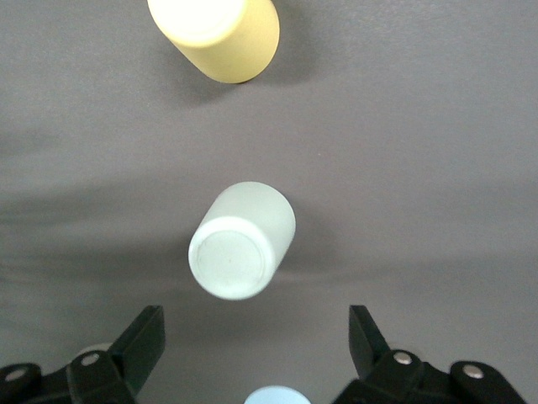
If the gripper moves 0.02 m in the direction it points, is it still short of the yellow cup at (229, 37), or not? Yep
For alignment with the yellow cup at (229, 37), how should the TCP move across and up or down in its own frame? Left: 0.5 in and up: 5.9 in
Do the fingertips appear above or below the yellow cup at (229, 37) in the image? Below
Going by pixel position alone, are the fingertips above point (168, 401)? Yep
